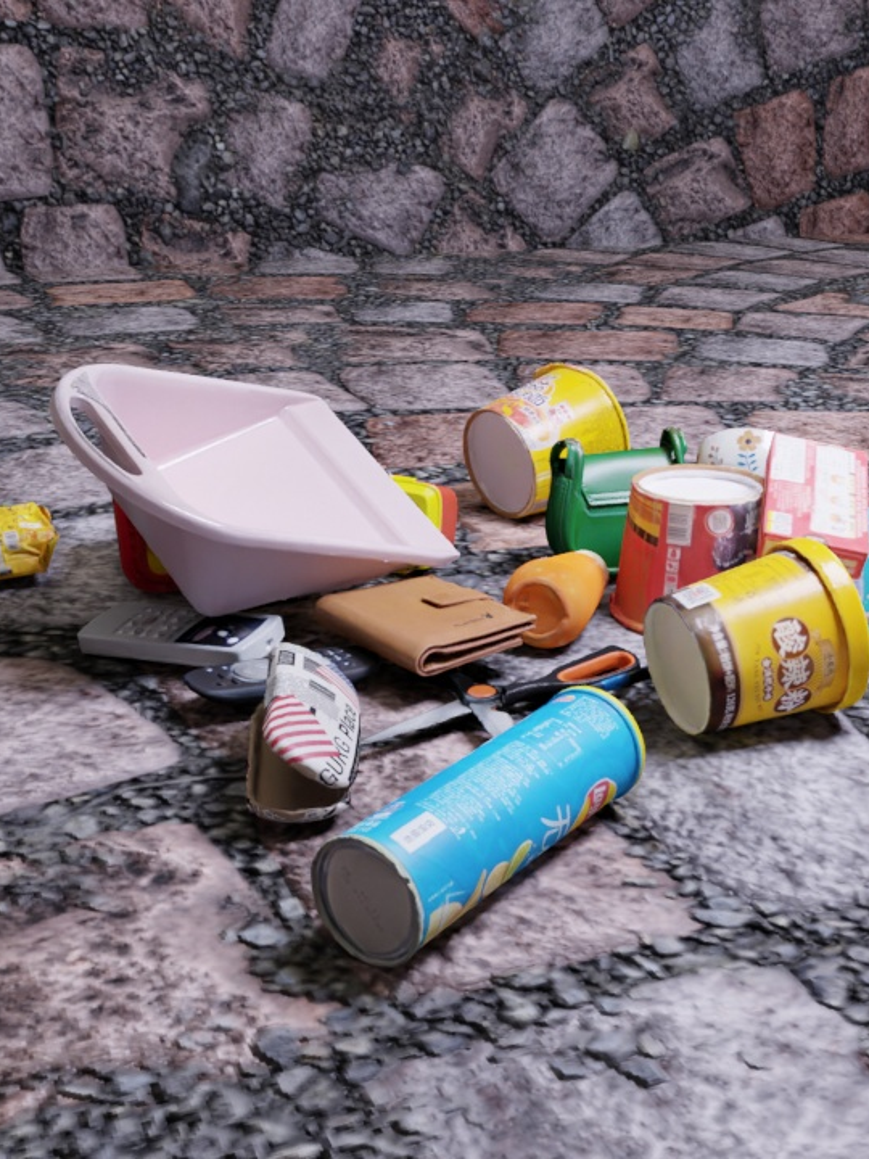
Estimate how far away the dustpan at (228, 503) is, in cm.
107.7
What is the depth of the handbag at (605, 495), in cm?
124.7
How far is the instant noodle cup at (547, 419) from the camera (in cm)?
140.4
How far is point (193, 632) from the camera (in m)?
1.052
